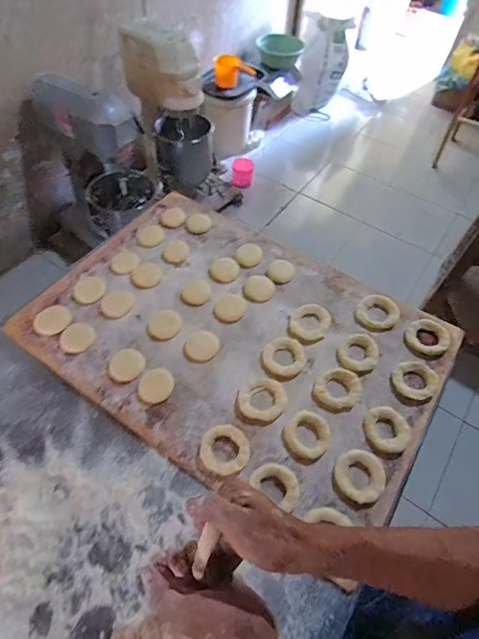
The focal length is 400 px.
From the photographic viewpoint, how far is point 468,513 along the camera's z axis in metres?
1.551

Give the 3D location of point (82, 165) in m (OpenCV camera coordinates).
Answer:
(-0.712, -0.696, 1.807)

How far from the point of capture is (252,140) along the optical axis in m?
2.570

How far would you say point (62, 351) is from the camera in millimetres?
601

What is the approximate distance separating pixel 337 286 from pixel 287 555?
0.457 meters

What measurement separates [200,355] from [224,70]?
223.8cm

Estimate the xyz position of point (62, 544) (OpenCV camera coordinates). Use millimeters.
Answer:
(-206, 261, 464)

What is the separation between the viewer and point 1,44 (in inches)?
59.53

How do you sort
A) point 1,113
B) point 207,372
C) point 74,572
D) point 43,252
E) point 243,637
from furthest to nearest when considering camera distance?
point 43,252 > point 1,113 > point 207,372 > point 74,572 > point 243,637

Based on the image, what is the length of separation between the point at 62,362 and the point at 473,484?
1.620 metres

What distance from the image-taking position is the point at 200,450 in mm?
524

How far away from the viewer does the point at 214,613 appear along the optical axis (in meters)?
0.334

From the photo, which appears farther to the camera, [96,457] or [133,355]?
[133,355]

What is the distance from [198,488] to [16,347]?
1.133 feet

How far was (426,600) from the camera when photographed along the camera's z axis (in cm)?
33.5

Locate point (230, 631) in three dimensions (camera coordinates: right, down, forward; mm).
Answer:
(-7, 254, 328)

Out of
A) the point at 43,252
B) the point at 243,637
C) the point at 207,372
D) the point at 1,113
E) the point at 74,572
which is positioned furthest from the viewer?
the point at 43,252

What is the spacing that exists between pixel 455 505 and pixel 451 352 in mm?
1284

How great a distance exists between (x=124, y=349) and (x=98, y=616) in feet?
1.056

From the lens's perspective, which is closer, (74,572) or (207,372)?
(74,572)

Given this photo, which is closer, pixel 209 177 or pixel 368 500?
pixel 368 500

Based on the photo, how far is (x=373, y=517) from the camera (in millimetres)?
486

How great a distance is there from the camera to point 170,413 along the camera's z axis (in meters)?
0.557
